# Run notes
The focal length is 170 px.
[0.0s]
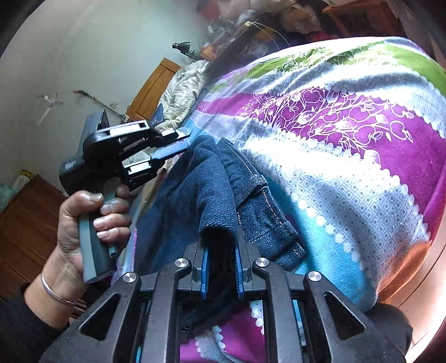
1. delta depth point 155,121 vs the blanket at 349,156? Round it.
~4 ft
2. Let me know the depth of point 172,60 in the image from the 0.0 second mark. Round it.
~5 ft
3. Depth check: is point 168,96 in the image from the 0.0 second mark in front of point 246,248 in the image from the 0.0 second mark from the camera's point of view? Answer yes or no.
No
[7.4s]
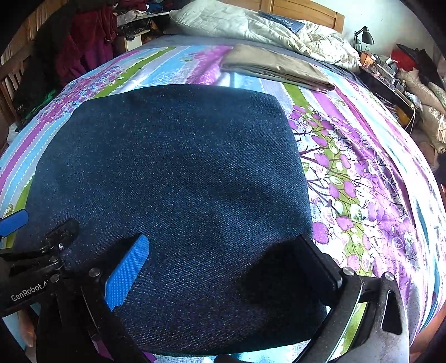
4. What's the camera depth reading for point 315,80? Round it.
~1 ft
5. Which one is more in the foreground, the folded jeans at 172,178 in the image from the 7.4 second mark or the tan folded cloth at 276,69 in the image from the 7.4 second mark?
The folded jeans
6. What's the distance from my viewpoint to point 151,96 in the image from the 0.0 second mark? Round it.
~5 ft
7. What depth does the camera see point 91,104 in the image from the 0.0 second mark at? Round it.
~5 ft
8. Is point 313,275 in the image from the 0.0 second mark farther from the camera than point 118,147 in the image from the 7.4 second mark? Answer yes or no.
No
